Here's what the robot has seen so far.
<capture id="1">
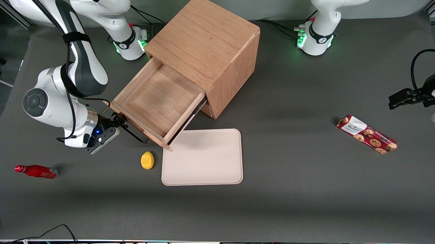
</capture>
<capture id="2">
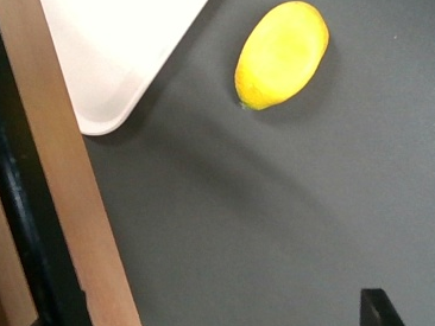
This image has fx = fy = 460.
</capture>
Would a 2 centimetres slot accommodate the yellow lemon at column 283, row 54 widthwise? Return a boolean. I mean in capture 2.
false

